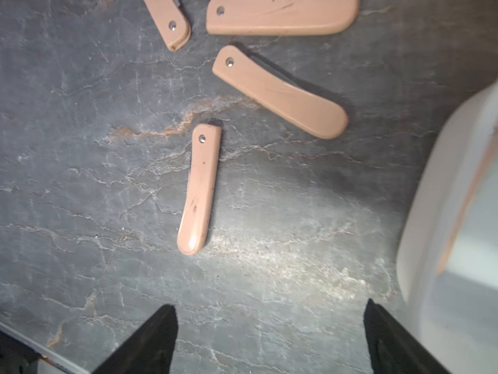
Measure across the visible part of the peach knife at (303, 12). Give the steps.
True size ~ 9.9 cm
Edges: (206, 20), (359, 8)
Apparent size = sqrt((359 - 206)**2 + (20 - 8)**2) = 153 px
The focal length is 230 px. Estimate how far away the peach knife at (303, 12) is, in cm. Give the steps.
Distance = focal length * true size / apparent size = 230 * 9.9 / 153 = 14.9 cm
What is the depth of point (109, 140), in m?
0.201
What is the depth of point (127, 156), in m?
0.200
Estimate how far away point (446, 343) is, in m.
0.159
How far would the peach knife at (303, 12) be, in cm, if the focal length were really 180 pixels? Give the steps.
Distance = focal length * true size / apparent size = 180 * 9.9 / 153 = 11.6 cm
